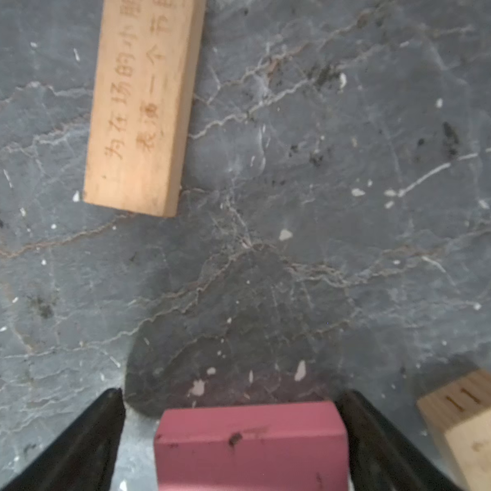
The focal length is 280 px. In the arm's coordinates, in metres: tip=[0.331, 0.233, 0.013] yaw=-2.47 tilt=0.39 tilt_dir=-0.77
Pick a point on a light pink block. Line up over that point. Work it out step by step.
Light pink block: pixel (251, 441)
Spot straight below the gripper: (237, 402)
Error right in the image ~ 0.005 m
Error up in the image ~ 0.000 m
Image right, in the arm's axes = (cos(yaw), sin(yaw)) = (cos(-2.47), sin(-2.47)) = (-0.783, -0.622)
Image up, in the arm's axes = (-sin(yaw), cos(yaw)) = (0.622, -0.783)
Move = error right * image right + error up * image up = 0.005 * (-0.783, -0.622) + 0.000 * (0.622, -0.783) = (-0.004, -0.003) m
New position = tip + move = (0.331, 0.233) + (-0.004, -0.003) = (0.327, 0.230) m
Distance to move = sqrt((-0.004)**2 + (-0.003)**2) = 0.005 m
Lined up before the move (within 0.02 m)? 0.005 < 0.02, so yes
